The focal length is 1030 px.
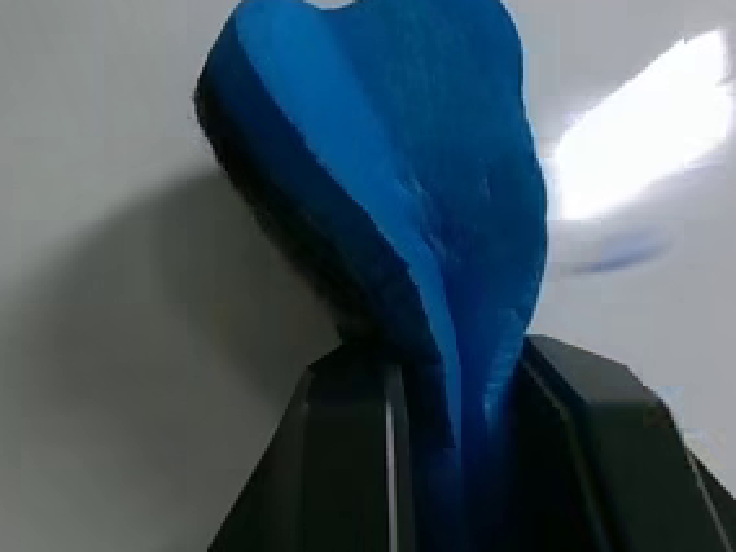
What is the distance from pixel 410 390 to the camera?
9.0 centimetres

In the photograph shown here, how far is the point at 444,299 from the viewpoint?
95 mm

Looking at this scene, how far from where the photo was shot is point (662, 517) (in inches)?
2.72

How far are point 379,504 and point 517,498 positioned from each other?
23 millimetres

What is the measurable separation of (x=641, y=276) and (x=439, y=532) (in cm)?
6.3

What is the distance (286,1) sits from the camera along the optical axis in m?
0.111

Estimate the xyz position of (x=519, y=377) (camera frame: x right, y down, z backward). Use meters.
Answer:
(0.013, 0.009, -0.091)

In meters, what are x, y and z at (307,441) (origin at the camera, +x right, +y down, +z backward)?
(-0.004, 0.012, -0.073)

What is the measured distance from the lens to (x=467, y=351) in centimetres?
9.3

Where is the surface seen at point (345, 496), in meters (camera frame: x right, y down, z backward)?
(-0.002, 0.015, -0.069)

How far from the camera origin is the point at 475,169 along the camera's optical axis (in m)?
0.101

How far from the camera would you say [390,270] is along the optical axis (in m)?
0.092

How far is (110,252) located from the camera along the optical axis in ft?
0.425

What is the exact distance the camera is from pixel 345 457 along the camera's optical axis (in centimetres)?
7.2
